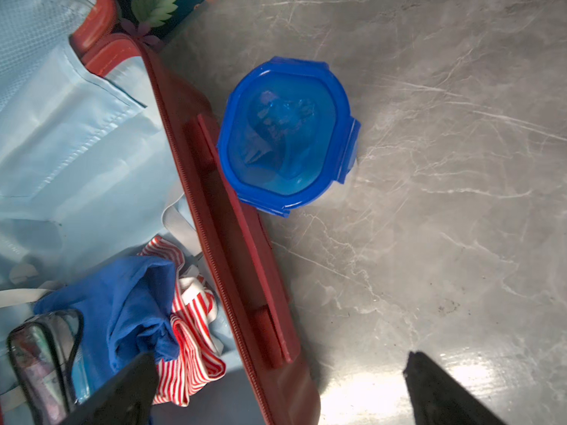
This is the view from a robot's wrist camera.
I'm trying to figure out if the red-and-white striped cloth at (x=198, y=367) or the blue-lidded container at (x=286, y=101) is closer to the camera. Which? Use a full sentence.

Comparing the red-and-white striped cloth at (x=198, y=367) with the blue-lidded container at (x=286, y=101), the nearer to the camera is the blue-lidded container.

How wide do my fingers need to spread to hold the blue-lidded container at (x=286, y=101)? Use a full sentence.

The real-world width of the blue-lidded container at (x=286, y=101) is close to 8.3 centimeters.

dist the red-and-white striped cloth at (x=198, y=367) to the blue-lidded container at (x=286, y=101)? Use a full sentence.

Taking depth into account, the red-and-white striped cloth at (x=198, y=367) and the blue-lidded container at (x=286, y=101) are 26.4 centimeters apart.

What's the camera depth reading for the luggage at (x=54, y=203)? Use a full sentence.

The z-distance from the camera to the luggage at (x=54, y=203) is 40.4 centimeters.

